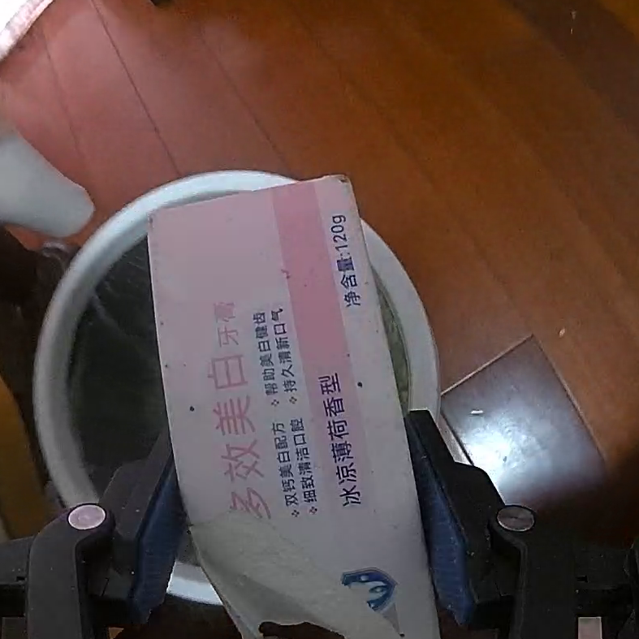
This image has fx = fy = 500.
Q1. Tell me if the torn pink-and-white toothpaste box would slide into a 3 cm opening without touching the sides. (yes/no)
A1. no

